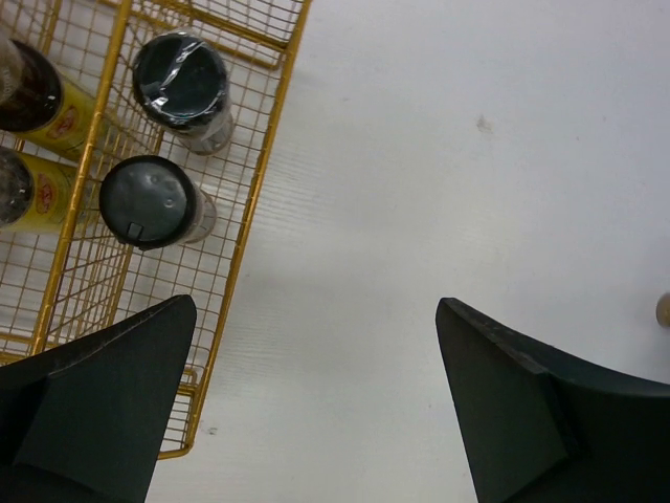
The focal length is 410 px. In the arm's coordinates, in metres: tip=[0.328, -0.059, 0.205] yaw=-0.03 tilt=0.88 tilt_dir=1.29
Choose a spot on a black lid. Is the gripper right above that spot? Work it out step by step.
Black lid: at (148, 193)
Spot straight below the gripper: (257, 270)
Gap right in the picture ≈ -0.063 m
Gap up in the picture ≈ 0.044 m
Picture right, in the arm's axes = (cos(yaw), sin(yaw)) = (cos(-0.03), sin(-0.03)) = (1.000, -0.030)
Picture up, in the arm's axes = (-sin(yaw), cos(yaw)) = (0.030, 1.000)
Move = gap right × picture right + gap up × picture up = -0.063 × (1.000, -0.030) + 0.044 × (0.030, 1.000) = (-0.062, 0.046) m
Goal = tip + move = (0.328, -0.059) + (-0.062, 0.046) = (0.266, -0.013) m
Length of the move = √((-0.062)² + 0.046²) = 0.077 m
Lined up (within 0.02 m)? 0.077 ≥ 0.02, so no
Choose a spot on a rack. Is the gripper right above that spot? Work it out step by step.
Rack: at (87, 37)
Spot straight below the gripper: (257, 270)
Gap right in the picture ≈ -0.121 m
Gap up in the picture ≈ 0.169 m
Picture right, in the arm's axes = (cos(yaw), sin(yaw)) = (cos(-0.03), sin(-0.03)) = (1.000, -0.030)
Picture up, in the arm's axes = (-sin(yaw), cos(yaw)) = (0.030, 1.000)
Move = gap right × picture right + gap up × picture up = -0.121 × (1.000, -0.030) + 0.169 × (0.030, 1.000) = (-0.116, 0.173) m
Goal = tip + move = (0.328, -0.059) + (-0.116, 0.173) = (0.212, 0.114) m
Length of the move = √((-0.116)² + 0.173²) = 0.208 m
Lined up (within 0.02 m)? 0.208 ≥ 0.02, so no
